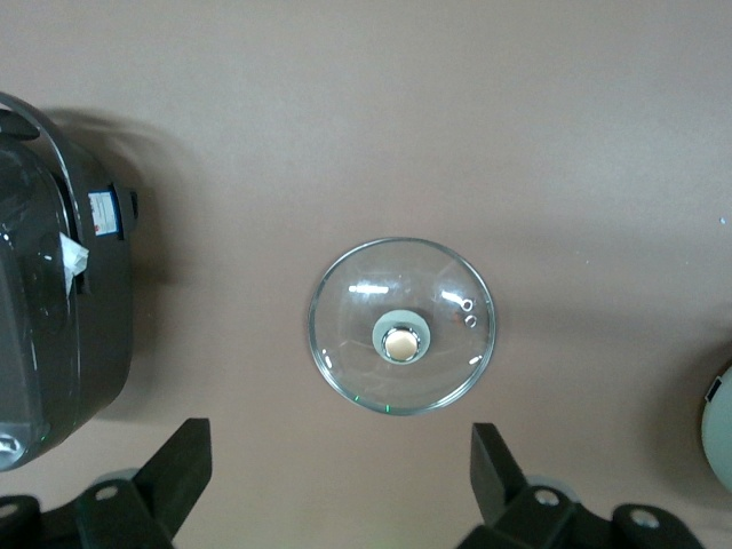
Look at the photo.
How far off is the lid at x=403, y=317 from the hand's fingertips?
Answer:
The fingertips are 377 mm from the lid at x=403, y=317.
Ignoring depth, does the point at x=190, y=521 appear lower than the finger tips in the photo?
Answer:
Yes.
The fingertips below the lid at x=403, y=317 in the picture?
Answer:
Yes.
